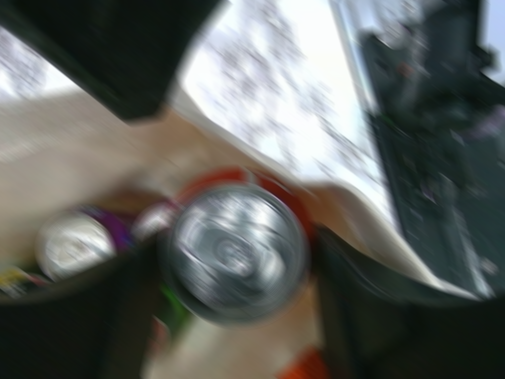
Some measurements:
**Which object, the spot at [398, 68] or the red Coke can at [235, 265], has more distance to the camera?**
I think the spot at [398, 68].

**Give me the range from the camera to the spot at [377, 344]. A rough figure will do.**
It's 7 centimetres away.

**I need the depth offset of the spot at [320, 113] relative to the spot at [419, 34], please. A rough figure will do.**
I'd say 12 centimetres.

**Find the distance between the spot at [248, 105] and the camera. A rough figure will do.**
35 centimetres.

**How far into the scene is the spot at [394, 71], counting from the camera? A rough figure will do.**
34 centimetres or so.

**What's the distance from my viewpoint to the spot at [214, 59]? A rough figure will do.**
Approximately 35 centimetres.

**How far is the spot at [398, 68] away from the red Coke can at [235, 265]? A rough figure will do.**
Estimated: 33 centimetres.

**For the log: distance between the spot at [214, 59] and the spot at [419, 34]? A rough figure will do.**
~21 centimetres

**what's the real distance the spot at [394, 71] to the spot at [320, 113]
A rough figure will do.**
My estimate is 9 centimetres.

